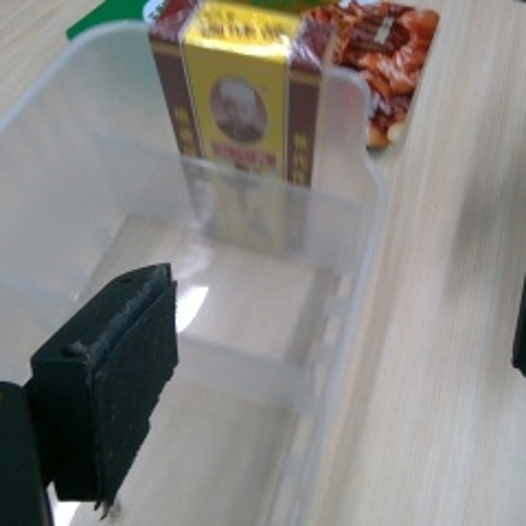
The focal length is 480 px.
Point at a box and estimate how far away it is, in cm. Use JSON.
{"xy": [242, 55], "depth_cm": 15.6}
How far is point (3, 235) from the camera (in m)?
0.18
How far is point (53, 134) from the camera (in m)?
0.20
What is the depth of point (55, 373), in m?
0.06
